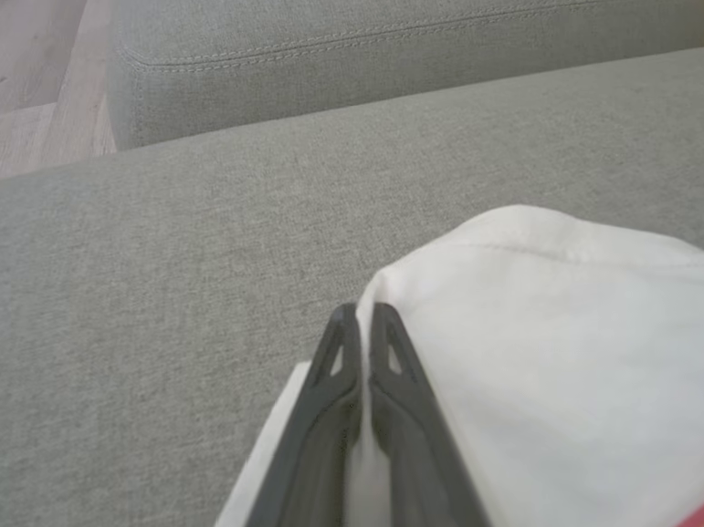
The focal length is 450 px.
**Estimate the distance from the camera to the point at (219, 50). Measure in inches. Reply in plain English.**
Along the camera's viewing axis, the point at (219, 50) is 13.0in out.

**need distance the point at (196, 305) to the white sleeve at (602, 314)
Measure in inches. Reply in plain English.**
The 3D distance between the point at (196, 305) and the white sleeve at (602, 314) comes to 4.6in.

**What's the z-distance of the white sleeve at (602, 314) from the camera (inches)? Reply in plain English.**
The white sleeve at (602, 314) lies at roughly 4.6in from the camera.

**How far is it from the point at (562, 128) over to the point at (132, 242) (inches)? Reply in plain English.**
The direct distance between the point at (562, 128) and the point at (132, 242) works out to 6.9in.

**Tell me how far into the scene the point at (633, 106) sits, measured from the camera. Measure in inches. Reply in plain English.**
Seen from the camera, the point at (633, 106) lies at a depth of 7.6in.

